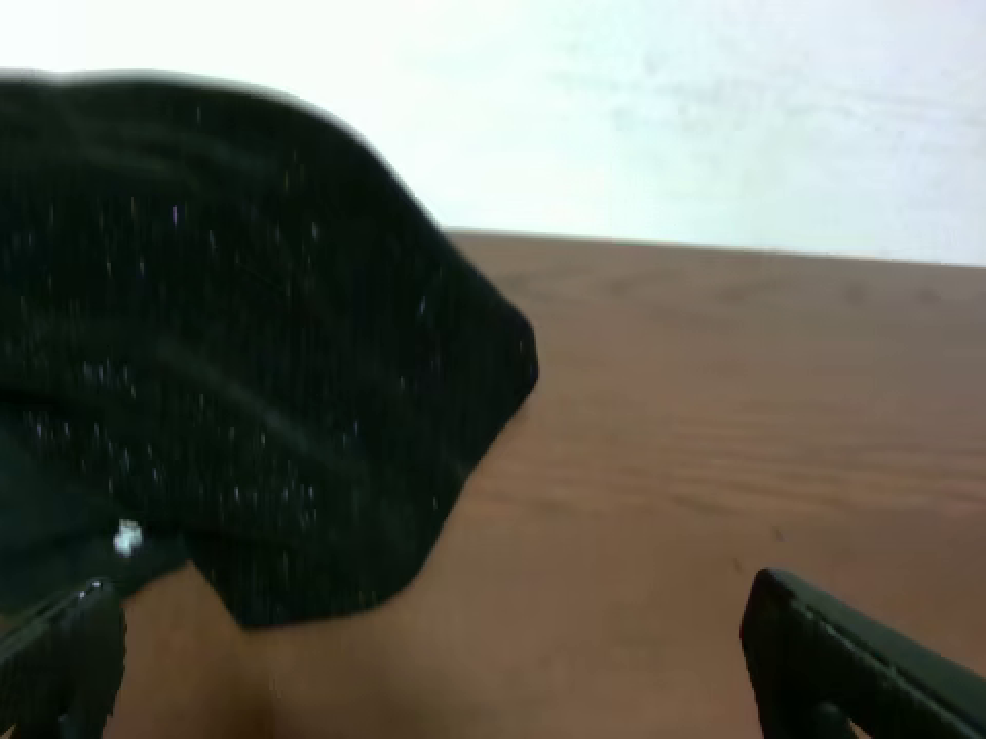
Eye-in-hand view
1. Which way is the speckled garment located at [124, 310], left or right of the gripper jaws?
left
2. Estimate how much forward motion is left before the fingertips draw even with the speckled garment.
about 190 millimetres
